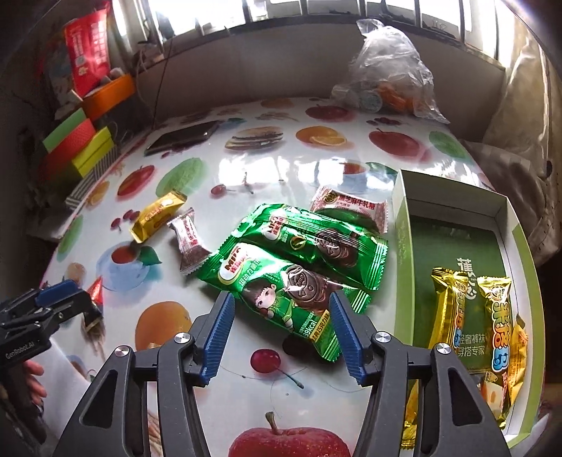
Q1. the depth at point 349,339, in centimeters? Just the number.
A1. 8.0

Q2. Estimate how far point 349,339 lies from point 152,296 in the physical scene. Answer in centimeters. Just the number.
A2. 17.5

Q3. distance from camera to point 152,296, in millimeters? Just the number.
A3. 173

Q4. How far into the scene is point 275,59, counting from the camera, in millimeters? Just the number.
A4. 392

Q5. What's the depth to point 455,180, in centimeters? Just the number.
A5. 15.4

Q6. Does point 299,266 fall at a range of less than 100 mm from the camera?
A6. No.

